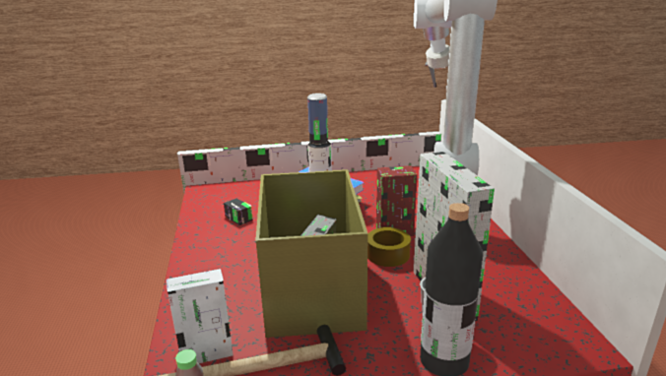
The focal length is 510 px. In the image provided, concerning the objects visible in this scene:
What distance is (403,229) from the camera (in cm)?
133.0

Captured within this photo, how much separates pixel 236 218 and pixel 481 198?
727mm

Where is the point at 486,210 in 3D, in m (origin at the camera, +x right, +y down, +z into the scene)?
(0.273, 0.040, 0.923)

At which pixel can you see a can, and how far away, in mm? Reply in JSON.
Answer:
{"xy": [317, 118], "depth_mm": 1401}

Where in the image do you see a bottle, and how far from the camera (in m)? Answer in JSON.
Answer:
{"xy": [450, 295], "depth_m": 0.824}

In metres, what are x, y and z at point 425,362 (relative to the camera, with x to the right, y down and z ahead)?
(0.164, 0.311, 0.911)

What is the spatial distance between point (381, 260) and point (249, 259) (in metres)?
0.32

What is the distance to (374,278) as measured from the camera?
1173mm

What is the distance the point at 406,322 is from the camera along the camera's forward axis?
3.380 ft

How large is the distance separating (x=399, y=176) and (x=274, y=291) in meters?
0.47

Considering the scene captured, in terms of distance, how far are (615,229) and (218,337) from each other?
2.431 ft

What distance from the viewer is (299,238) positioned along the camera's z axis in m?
0.91

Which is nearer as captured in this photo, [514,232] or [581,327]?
[581,327]

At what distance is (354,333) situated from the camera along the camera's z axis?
1003 mm

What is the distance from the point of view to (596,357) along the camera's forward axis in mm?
934

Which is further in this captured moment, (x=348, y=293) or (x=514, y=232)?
(x=514, y=232)

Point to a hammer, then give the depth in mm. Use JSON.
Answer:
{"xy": [264, 362], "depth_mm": 904}

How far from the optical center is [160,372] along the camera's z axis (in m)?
0.91

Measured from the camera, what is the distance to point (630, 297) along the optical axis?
35.78 inches

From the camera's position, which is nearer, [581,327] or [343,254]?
[343,254]
